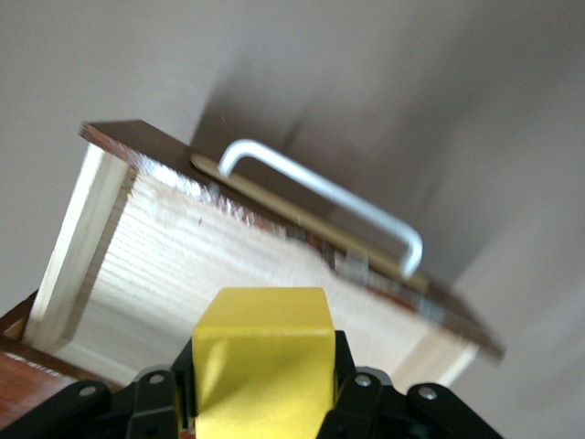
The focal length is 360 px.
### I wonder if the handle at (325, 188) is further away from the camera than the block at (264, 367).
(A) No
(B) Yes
(B) Yes

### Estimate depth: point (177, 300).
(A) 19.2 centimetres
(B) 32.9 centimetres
(B) 32.9 centimetres

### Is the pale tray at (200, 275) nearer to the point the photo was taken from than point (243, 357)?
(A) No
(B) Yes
(A) No

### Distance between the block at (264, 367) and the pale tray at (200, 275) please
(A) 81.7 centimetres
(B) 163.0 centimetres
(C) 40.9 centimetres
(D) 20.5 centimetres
(D) 20.5 centimetres

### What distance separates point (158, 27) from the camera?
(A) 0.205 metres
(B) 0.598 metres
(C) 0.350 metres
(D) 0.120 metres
(C) 0.350 metres

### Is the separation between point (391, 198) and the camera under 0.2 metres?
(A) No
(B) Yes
(A) No

